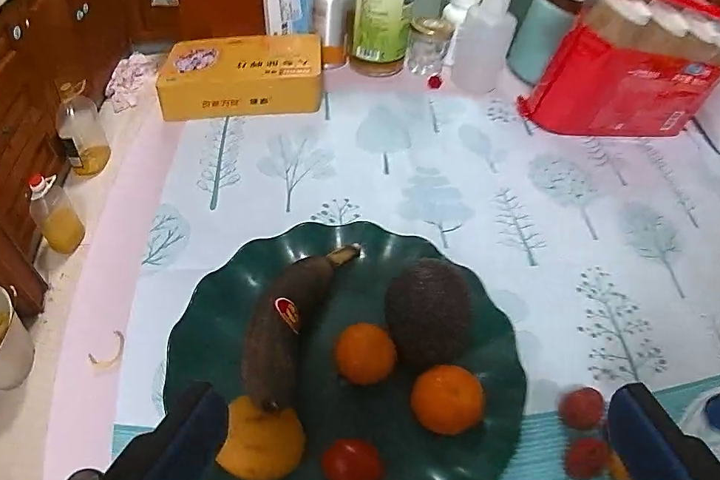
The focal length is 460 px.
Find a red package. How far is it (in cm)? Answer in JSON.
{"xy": [630, 68], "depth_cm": 42.5}
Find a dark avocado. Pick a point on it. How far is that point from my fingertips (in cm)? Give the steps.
Where the fingertips would meet: pixel (412, 377), depth ≈ 13.1 cm
Dark avocado: pixel (427, 312), depth ≈ 28.3 cm
Forward = object depth - fingertip depth = 28.3 - 13.1 = 15.2 cm
Right of the fingertips ≈ 0.9 cm
Down from the fingertips ≈ -0.1 cm
Straight-line distance = √(forward² + right² + down²) = √(15.2² + 0.9² + (-0.1)²) = 15.2 cm
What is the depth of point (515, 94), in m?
0.559
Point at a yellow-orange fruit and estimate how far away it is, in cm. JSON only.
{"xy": [261, 441], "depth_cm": 22.1}
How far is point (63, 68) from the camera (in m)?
1.094
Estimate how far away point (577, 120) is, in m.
0.496
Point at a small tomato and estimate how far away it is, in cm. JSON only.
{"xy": [351, 465], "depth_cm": 24.2}
